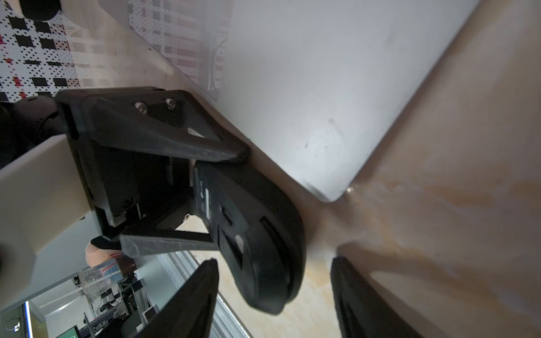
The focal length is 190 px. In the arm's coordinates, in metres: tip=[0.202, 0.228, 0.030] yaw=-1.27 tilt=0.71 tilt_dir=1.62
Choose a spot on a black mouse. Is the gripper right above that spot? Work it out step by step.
Black mouse: at (263, 222)
Where the gripper would land: (273, 274)
Error right in the image ~ -0.002 m
Error up in the image ~ 0.030 m
Image right, in the arm's axes = (cos(yaw), sin(yaw)) = (cos(-1.27), sin(-1.27)) = (0.296, -0.955)
Image up, in the arm's axes = (-sin(yaw), cos(yaw)) = (0.955, 0.296)
Move = error right * image right + error up * image up = -0.002 * (0.296, -0.955) + 0.030 * (0.955, 0.296) = (0.028, 0.011) m
New position = tip + move = (0.202, 0.228) + (0.028, 0.011) = (0.230, 0.239) m
Length of the move = sqrt(0.028**2 + 0.011**2) = 0.030 m
Lined up (within 0.02 m)? 0.030 >= 0.02, so no
